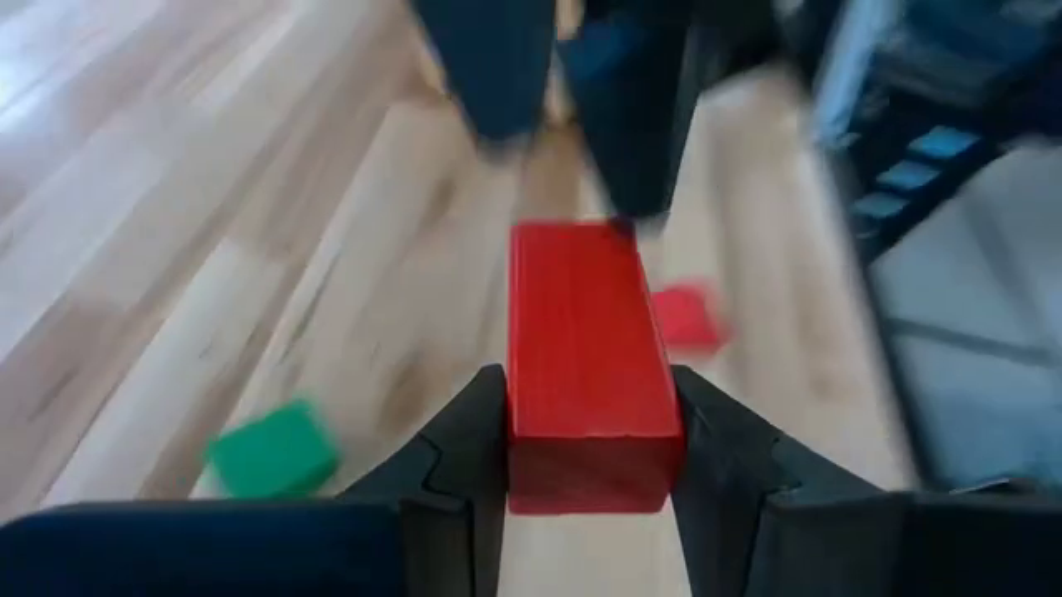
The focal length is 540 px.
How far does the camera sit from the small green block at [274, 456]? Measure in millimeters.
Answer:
Somewhere near 189 mm.
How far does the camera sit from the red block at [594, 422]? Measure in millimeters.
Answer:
Somewhere near 85 mm.
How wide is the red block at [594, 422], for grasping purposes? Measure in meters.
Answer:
0.028 m wide.
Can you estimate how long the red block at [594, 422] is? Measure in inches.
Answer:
I'd guess 2.4 in.
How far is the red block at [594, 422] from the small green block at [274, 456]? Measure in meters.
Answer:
Around 0.149 m, point to point.
